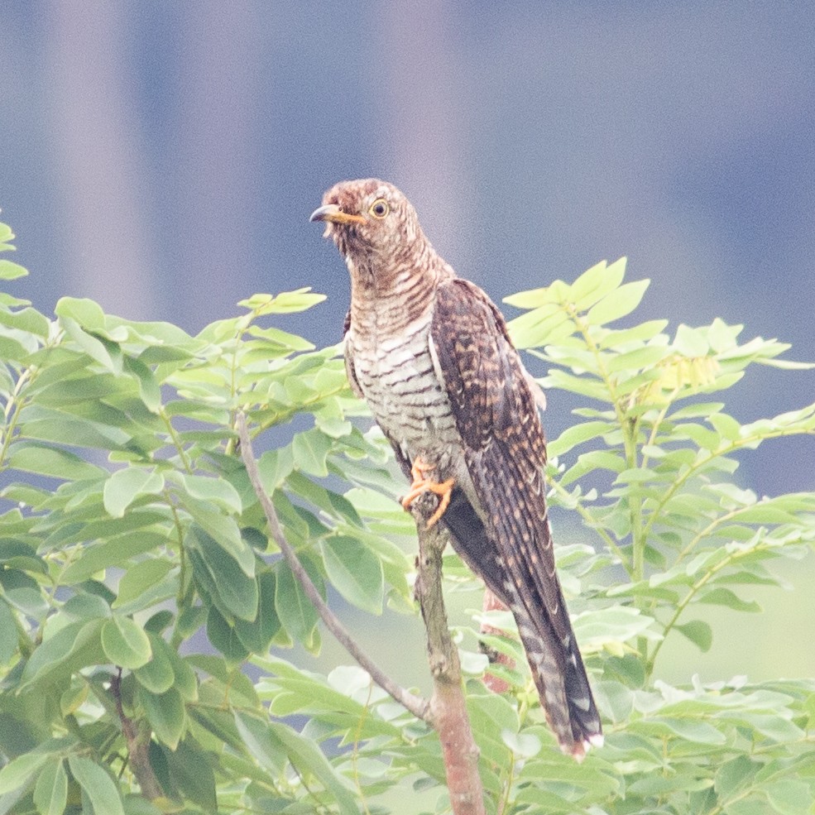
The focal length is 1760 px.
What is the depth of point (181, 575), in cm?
81.5
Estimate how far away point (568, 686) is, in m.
0.839
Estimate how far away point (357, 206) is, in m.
0.893
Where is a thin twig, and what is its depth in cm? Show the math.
Position in the image: (313, 592)
Edges: (236, 419), (424, 719)
Span in pixels = sqrt((424 - 236)^2 + (719 - 419)^2) = 354 px
Physical span: about 15.8 cm
Distance = focal length * physical span / span in pixels = 1760 * 15.8 / 354 = 78.6 cm
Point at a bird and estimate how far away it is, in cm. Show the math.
Position in the image: (459, 426)
Edges: (356, 182), (596, 745)
Span in pixels = sqrt((596 - 356)^2 + (745 - 182)^2) = 612 px
Physical span: about 31.1 cm
Distance = focal length * physical span / span in pixels = 1760 * 31.1 / 612 = 89.4 cm
